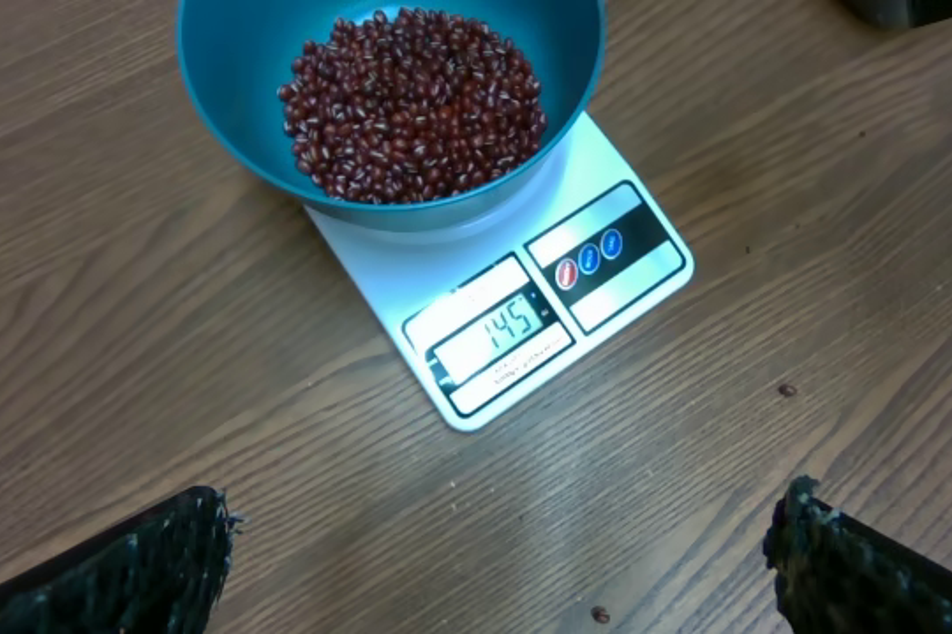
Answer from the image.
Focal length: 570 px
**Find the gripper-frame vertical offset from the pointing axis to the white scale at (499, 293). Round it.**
0.04 m down.

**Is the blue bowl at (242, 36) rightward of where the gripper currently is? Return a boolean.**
False

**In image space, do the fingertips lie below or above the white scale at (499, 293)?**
Below.

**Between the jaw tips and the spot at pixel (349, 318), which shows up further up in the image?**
The spot at pixel (349, 318).

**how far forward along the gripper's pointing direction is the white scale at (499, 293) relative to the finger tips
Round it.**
About 0.19 m.

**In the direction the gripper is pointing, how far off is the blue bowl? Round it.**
About 0.21 m.

